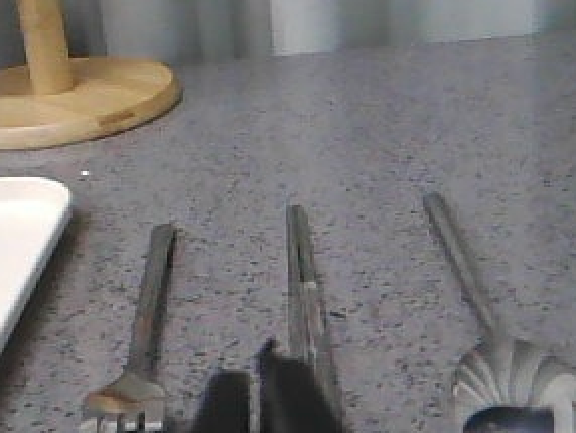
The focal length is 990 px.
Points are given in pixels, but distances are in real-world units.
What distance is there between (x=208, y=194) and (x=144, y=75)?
0.17 meters

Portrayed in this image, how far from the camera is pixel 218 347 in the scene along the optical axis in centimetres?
33.0

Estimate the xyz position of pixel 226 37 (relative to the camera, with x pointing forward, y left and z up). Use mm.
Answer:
(668, 42, 122)

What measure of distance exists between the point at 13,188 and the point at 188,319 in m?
0.14

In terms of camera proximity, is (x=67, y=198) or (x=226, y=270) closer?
(x=226, y=270)

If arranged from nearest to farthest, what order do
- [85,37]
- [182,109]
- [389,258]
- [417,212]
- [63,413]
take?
[63,413] < [389,258] < [417,212] < [182,109] < [85,37]

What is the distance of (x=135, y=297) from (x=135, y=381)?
0.07 m

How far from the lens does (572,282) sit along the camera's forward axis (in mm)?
354

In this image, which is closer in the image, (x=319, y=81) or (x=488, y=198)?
(x=488, y=198)

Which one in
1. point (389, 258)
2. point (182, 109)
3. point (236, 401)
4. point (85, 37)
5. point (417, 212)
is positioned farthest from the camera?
point (85, 37)

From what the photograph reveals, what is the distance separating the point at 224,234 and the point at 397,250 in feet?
0.24

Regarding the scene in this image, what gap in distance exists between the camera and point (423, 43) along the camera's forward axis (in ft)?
2.19

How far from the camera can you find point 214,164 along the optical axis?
484mm

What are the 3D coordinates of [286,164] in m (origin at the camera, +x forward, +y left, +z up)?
(0.477, 0.001, 0.025)

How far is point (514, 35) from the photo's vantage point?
663 millimetres

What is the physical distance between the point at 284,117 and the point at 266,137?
1.18 inches

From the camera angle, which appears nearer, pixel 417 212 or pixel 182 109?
pixel 417 212

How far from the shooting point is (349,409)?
0.965 feet

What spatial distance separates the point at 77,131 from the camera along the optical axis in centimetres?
52.7

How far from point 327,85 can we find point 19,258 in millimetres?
252

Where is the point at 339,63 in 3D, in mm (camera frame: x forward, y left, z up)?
(634, -33, 98)

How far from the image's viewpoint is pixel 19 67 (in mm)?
635

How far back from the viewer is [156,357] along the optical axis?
0.33 m
